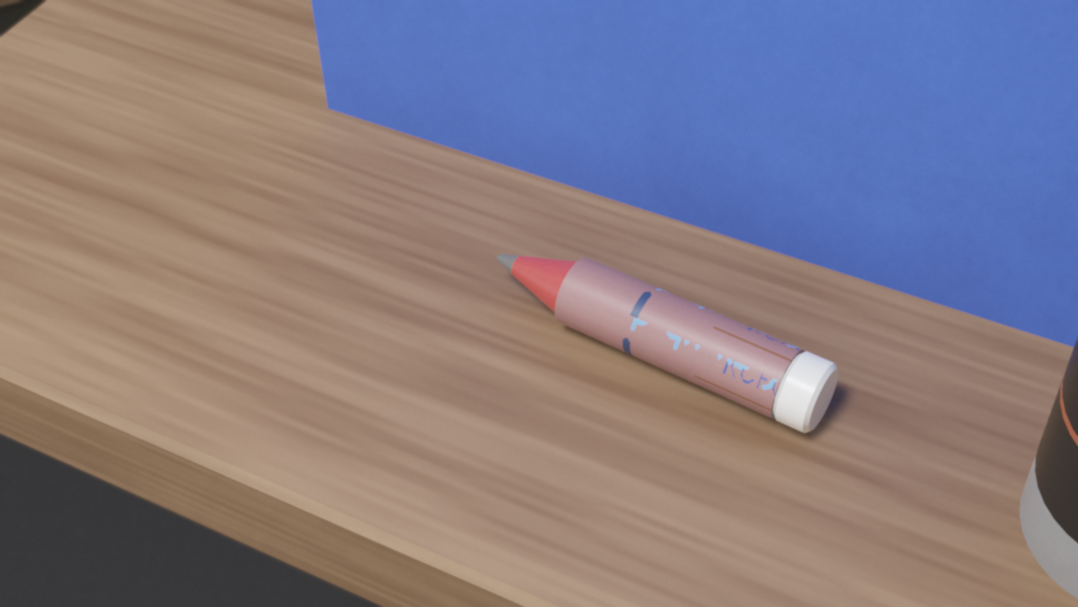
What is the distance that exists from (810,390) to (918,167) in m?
0.057

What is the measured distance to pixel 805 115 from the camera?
0.336m

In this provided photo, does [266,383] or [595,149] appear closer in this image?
[266,383]

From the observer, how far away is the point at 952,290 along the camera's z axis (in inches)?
13.79

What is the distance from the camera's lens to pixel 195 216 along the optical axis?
1.253 ft

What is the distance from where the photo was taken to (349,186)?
0.389 meters

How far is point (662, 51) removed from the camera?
1.124 ft

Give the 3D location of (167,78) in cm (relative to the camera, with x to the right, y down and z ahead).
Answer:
(-10.6, -6.4, 42.2)

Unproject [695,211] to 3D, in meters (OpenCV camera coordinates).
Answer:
(0.039, -0.023, 0.372)

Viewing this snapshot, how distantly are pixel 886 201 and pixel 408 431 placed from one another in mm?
121

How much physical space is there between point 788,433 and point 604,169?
8.8cm

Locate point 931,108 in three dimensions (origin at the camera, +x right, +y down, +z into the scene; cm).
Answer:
(8.4, -4.2, 31.9)

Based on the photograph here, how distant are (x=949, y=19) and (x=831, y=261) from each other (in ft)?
0.254

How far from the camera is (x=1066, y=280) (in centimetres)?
33.3

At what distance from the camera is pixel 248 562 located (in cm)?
132.0

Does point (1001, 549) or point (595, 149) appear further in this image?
point (595, 149)

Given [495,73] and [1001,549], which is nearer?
[1001,549]

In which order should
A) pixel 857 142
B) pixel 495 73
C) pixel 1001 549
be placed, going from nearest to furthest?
1. pixel 1001 549
2. pixel 857 142
3. pixel 495 73

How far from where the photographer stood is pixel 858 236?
0.353 metres

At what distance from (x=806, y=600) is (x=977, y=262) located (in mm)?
94

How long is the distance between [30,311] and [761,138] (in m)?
0.180

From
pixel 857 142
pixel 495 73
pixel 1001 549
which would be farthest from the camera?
pixel 495 73

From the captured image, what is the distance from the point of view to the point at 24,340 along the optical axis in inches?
13.89
